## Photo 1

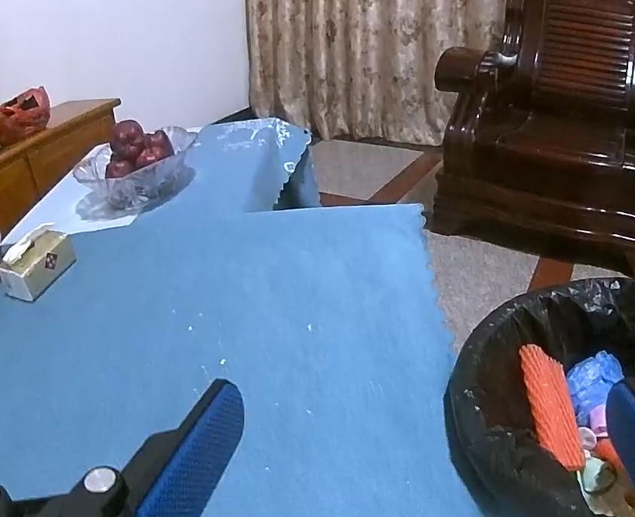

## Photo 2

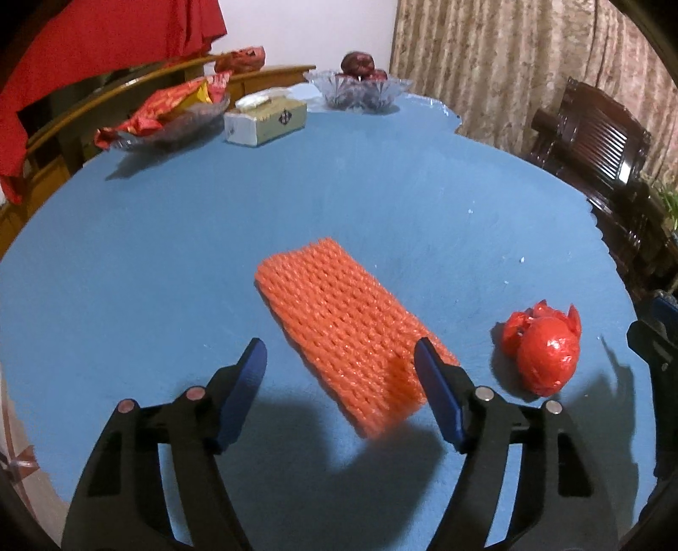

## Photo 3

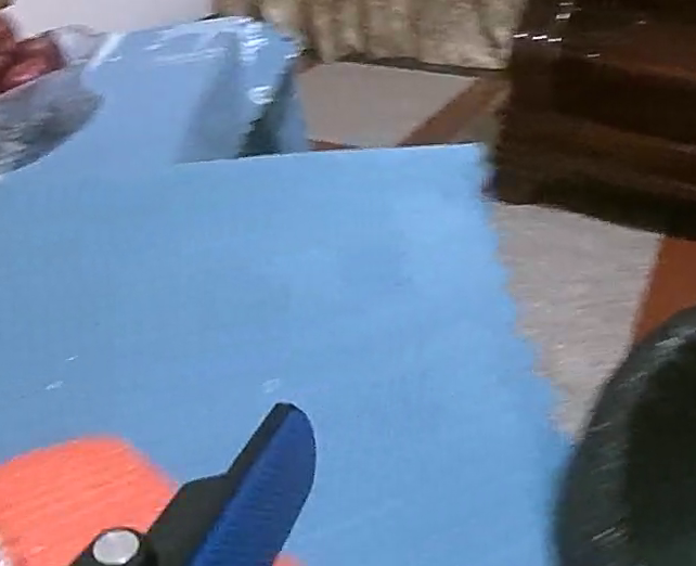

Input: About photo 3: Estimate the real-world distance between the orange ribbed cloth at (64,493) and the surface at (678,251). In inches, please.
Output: It comes to 48.9 inches.
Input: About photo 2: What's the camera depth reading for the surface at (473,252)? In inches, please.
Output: It's roughly 8.3 inches from the lens.
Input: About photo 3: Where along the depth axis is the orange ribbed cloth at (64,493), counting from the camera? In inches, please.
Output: About 10.5 inches from the camera.
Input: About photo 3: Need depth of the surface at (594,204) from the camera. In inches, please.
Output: Its depth is about 54.8 inches.
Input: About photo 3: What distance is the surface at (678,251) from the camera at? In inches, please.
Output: Its depth is about 47.9 inches.
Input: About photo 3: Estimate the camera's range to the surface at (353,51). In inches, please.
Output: I'd estimate 92.9 inches.
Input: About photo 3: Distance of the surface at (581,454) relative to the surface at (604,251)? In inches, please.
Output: I'd say 42.5 inches.
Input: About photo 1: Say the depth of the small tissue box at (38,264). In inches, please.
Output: Approximately 24.4 inches.
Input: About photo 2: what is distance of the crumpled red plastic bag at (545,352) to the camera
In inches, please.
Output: About 4.3 inches.
